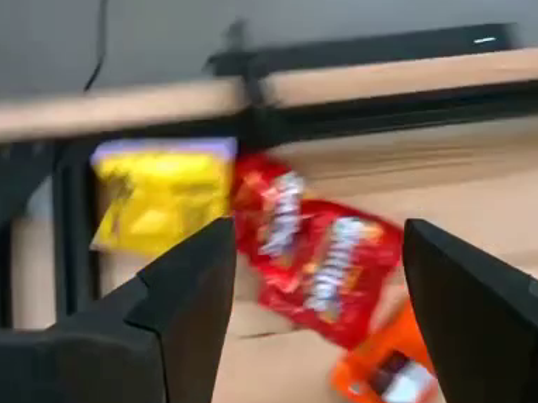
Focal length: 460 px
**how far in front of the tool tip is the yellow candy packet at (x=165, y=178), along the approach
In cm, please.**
14.6 cm

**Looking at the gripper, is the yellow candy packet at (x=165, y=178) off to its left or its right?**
left

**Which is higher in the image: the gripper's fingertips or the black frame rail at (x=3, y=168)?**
the black frame rail at (x=3, y=168)

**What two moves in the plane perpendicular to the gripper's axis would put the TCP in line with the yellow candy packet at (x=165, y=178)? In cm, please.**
left by 7.8 cm, then down by 4.2 cm

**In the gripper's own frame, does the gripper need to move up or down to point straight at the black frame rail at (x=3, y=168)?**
down

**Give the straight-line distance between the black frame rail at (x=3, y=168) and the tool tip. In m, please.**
0.233 m

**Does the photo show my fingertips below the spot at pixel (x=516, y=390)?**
no

